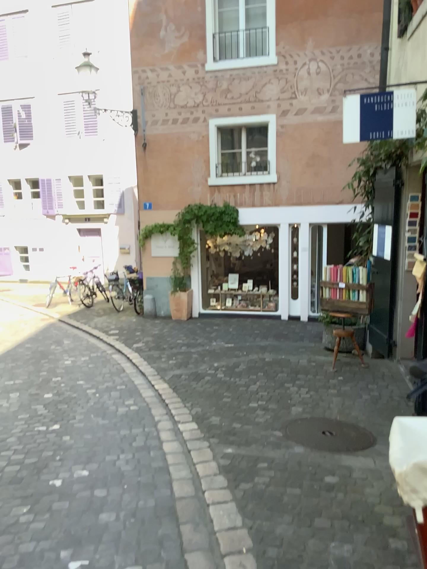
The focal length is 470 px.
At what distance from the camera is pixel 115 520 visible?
99.6 inches

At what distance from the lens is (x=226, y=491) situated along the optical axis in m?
2.76

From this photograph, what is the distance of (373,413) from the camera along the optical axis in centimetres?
449

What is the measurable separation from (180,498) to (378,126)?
3.37 metres

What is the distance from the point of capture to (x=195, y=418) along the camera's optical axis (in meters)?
4.14

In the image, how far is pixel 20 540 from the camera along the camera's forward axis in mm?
2393

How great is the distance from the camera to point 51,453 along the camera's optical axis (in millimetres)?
3471

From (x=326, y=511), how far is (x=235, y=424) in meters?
1.47

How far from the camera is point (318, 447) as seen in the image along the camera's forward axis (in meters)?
3.43

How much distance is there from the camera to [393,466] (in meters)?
1.38

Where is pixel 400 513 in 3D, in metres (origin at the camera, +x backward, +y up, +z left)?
(-2.50, -1.22, -0.98)

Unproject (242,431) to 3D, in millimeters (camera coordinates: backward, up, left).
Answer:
(-3758, -1181, -223)

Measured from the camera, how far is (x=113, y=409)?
4.46 metres

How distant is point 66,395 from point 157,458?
1.93 metres

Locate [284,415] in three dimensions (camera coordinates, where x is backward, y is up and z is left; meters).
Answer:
(-4.18, -1.18, -0.62)
